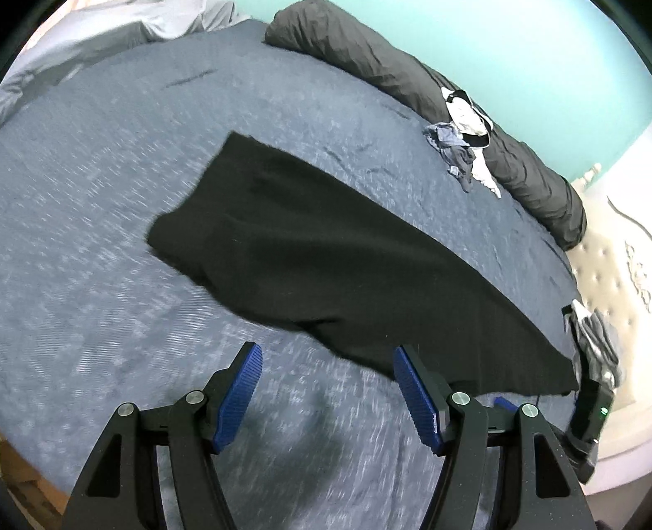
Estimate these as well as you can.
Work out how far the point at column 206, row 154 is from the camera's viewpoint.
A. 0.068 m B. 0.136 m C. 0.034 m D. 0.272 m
D.
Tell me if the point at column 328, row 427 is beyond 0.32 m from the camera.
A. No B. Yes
A.
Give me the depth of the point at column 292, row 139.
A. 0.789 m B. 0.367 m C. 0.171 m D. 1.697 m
B.
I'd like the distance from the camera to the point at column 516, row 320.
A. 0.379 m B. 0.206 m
A.
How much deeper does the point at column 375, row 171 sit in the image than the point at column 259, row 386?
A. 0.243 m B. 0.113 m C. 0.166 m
A.
